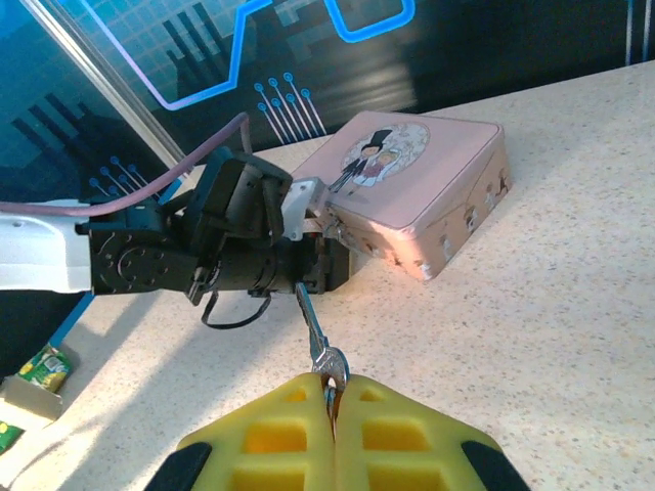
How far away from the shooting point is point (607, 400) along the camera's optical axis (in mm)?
300

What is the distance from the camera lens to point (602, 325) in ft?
1.11

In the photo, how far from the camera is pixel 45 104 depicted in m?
0.79

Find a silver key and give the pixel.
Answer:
(315,327)

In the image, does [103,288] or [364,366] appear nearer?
[103,288]

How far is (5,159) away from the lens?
2.385ft

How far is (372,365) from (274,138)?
615mm

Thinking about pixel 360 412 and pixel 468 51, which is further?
pixel 468 51

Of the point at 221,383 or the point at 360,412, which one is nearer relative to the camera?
the point at 360,412

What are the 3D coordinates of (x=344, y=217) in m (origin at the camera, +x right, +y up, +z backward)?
(0.018, 0.037, -0.463)

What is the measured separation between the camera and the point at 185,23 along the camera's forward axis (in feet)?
2.41

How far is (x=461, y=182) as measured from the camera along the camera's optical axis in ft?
1.34

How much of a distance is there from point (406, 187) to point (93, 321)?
62.0cm

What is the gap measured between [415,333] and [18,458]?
58.5 cm

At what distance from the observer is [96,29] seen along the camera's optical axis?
80.9 cm

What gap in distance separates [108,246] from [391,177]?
0.957ft

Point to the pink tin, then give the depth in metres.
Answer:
[420, 179], 0.426 metres

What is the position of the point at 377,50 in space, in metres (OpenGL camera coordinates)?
(0.080, 0.330, -0.660)

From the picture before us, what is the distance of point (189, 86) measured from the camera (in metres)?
0.85
